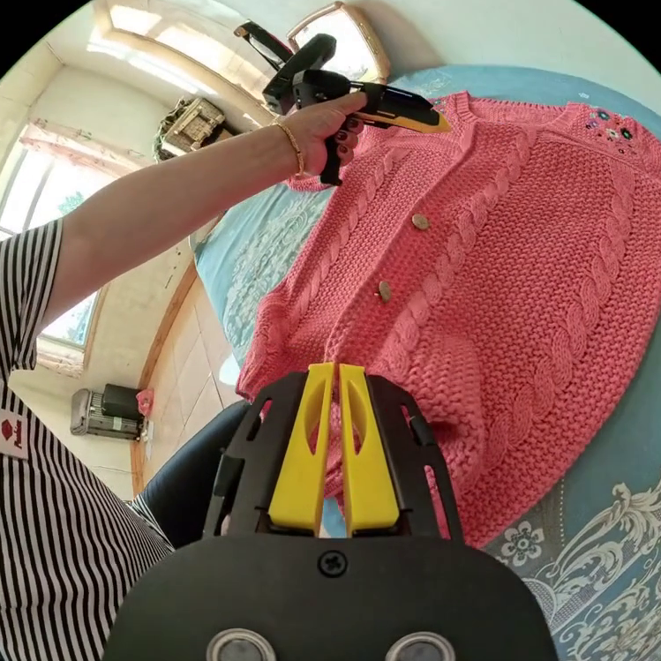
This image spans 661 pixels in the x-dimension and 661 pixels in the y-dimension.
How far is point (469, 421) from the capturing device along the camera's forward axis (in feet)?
0.41

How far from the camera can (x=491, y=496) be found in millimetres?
118

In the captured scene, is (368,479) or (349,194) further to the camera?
(349,194)

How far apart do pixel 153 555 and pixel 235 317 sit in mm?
405

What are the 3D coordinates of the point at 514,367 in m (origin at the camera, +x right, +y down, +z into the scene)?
(0.132, 0.021, 0.145)

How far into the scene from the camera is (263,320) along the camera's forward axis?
0.961 feet

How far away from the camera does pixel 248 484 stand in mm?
58

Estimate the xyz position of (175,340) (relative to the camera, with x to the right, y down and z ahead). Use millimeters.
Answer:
(-1777, 54, 2508)

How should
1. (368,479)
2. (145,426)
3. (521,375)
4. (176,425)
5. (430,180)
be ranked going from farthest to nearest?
1. (145,426)
2. (176,425)
3. (430,180)
4. (521,375)
5. (368,479)

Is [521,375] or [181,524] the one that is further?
[181,524]

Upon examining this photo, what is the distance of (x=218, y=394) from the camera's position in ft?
4.92

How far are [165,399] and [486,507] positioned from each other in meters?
2.84

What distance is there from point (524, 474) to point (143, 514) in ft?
1.59

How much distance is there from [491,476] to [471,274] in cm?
15.7

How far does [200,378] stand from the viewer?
5.763ft

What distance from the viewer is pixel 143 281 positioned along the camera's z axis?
2.33 m

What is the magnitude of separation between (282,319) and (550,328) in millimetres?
280

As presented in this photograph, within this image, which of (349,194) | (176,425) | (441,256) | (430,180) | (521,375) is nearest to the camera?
(521,375)

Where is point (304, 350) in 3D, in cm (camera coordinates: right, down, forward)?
(-2.9, 2.2, 26.9)

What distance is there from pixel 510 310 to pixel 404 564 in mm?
186

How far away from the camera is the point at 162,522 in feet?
0.78

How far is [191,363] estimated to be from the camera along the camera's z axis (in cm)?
196.7

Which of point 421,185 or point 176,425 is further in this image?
point 176,425
